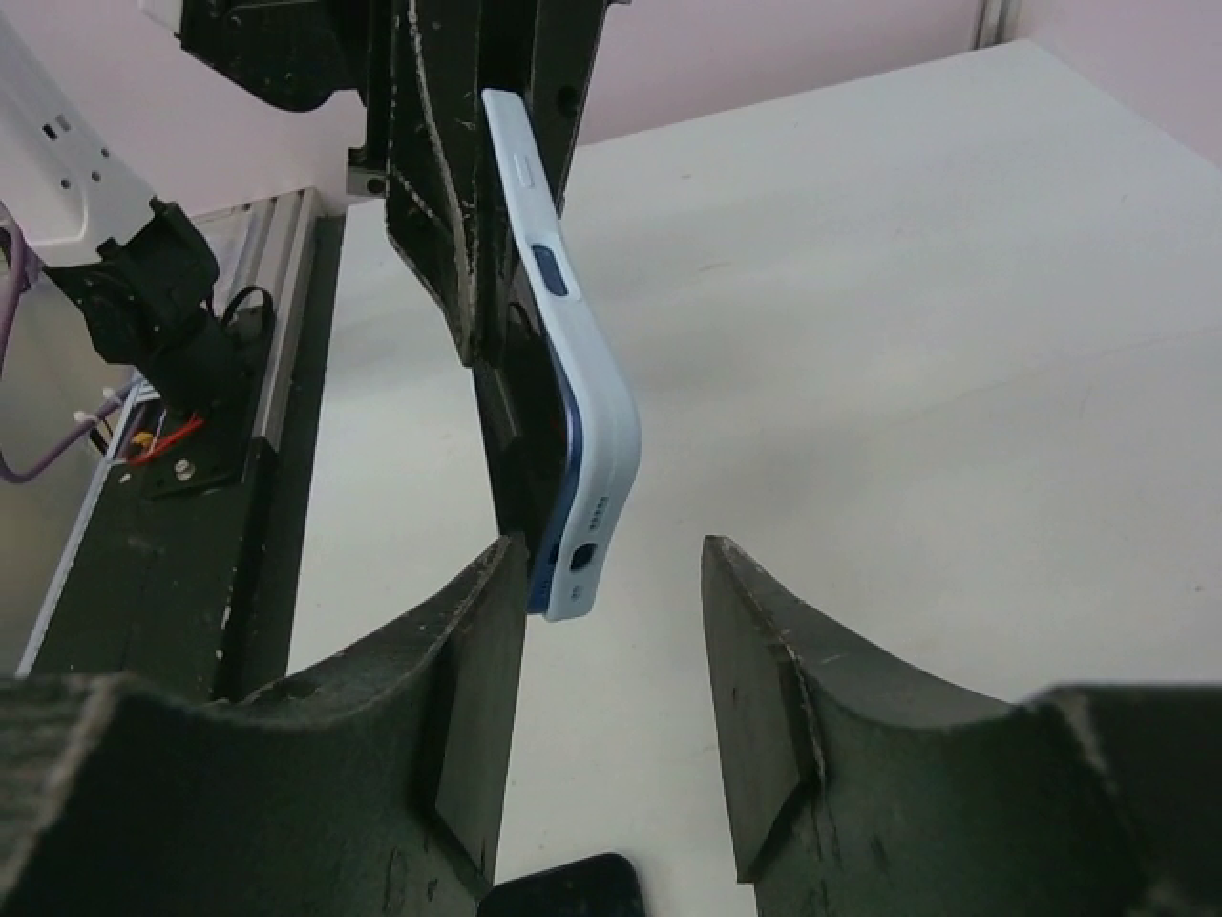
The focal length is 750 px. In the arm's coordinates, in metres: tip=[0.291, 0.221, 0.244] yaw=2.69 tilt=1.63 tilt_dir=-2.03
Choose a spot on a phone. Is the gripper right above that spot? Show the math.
Phone: at (600, 405)
Going straight down, the gripper lands at: (688, 857)
Error right in the image ≈ 0.001 m
Error up in the image ≈ 0.018 m
Image right, in the arm's axes = (cos(yaw), sin(yaw)) = (cos(2.69), sin(2.69)) = (-0.900, 0.436)
Image up, in the arm's axes = (-sin(yaw), cos(yaw)) = (-0.436, -0.900)
Move = error right × image right + error up × image up = 0.001 × (-0.900, 0.436) + 0.018 × (-0.436, -0.900) = (-0.009, -0.016) m
Goal = tip + move = (0.291, 0.221) + (-0.009, -0.016) = (0.282, 0.205) m
Length of the move = √((-0.009)² + (-0.016)²) = 0.018 m
Lined up (within 0.02 m)? 0.018 < 0.02, so yes
